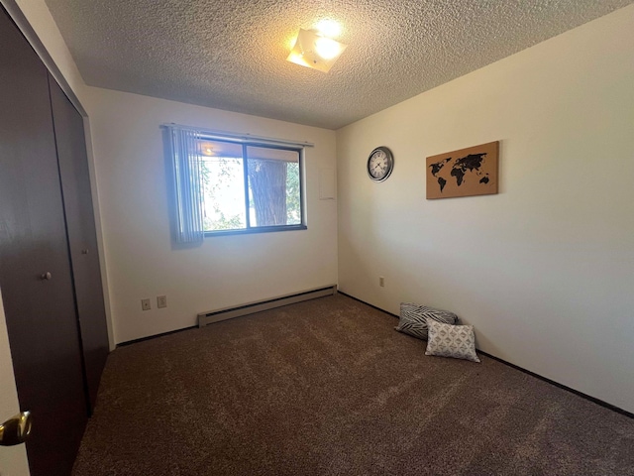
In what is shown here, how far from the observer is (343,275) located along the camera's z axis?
3762mm

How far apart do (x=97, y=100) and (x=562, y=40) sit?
353cm

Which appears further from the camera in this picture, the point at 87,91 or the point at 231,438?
the point at 87,91

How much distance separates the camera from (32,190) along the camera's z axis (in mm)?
1090

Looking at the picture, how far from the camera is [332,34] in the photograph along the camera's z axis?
164cm

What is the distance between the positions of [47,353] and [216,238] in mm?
1883

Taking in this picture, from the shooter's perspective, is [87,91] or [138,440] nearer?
[138,440]

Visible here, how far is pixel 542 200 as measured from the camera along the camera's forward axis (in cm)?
181

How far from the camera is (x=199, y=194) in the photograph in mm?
2693

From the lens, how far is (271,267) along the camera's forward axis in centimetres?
330

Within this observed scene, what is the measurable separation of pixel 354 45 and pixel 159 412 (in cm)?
269

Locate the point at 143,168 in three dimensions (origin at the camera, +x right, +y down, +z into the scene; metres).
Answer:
(-1.65, -0.66, 2.47)

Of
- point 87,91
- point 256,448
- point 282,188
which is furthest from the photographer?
point 282,188

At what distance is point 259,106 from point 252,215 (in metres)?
1.21

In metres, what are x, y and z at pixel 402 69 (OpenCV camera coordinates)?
(0.68, -1.34, 2.07)

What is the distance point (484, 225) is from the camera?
2146 millimetres

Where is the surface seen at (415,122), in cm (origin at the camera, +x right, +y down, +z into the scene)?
(98, -115, 259)

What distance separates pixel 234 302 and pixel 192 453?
1785 millimetres

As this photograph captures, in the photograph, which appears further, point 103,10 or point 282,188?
point 282,188

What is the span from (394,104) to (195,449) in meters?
3.25

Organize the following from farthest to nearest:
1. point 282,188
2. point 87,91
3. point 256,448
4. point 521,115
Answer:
point 282,188, point 87,91, point 521,115, point 256,448

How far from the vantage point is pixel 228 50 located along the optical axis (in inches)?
69.7

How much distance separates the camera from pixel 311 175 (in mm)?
3484
